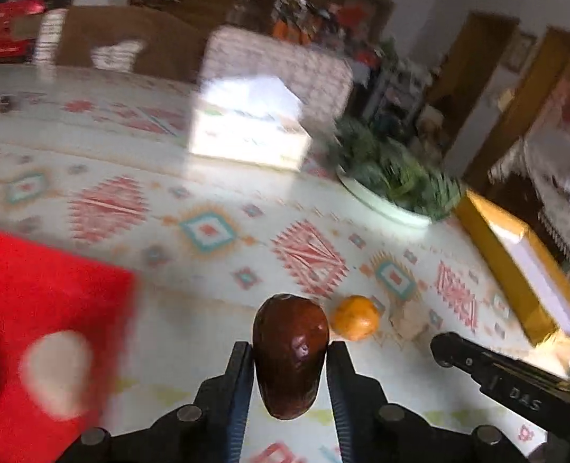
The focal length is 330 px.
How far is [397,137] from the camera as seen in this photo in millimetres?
3585

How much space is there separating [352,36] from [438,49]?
1.629 meters

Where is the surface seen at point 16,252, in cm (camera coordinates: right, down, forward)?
(-16.5, 0.7, 15.0)

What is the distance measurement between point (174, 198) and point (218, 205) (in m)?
0.042

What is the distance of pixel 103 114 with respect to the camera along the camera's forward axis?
377mm

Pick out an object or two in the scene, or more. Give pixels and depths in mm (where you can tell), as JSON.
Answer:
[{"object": "table", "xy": [198, 323], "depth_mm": 196}, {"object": "dark red-brown date", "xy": [291, 354], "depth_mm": 104}, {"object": "red box", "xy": [2, 291]}]

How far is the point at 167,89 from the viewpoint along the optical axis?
519 millimetres

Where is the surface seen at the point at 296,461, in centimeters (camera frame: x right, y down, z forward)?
(0.6, 12.4, 14.4)

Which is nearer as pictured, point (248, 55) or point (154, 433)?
point (154, 433)

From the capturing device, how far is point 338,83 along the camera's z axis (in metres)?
0.851

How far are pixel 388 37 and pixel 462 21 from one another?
3.751 ft

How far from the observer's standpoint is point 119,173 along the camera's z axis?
0.287m

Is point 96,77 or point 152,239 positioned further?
point 96,77

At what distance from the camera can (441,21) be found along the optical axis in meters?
3.353

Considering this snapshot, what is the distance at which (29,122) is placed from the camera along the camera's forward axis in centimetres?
31.0

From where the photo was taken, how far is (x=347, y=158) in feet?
1.422

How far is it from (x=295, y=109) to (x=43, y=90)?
42.5 centimetres

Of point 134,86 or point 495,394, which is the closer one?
point 495,394
